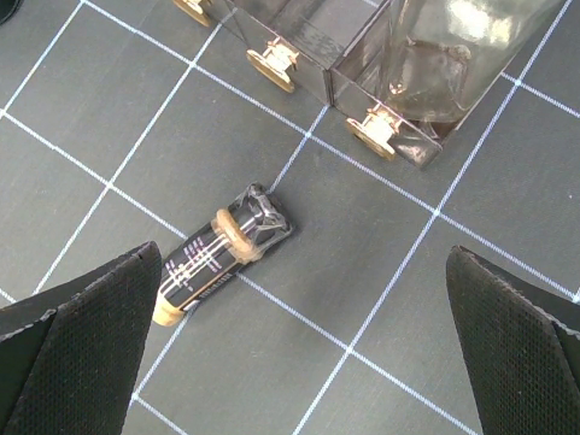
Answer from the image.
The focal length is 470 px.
* **depth at the spot at pixel 152,150:** 35.0 cm
* **the spot at pixel 321,312 distance from viewpoint:** 31.9 cm
* **Distance (the spot at pixel 443,215, the spot at pixel 321,312):** 10.5 cm
* **spatial distance the spot at pixel 549,83 to the spot at pixel 505,239:** 11.3 cm
* **3D distance between the spot at pixel 206,101 and the spot at pixel 391,117:** 14.5 cm
* **the spot at pixel 206,101 range from camera:** 34.8 cm
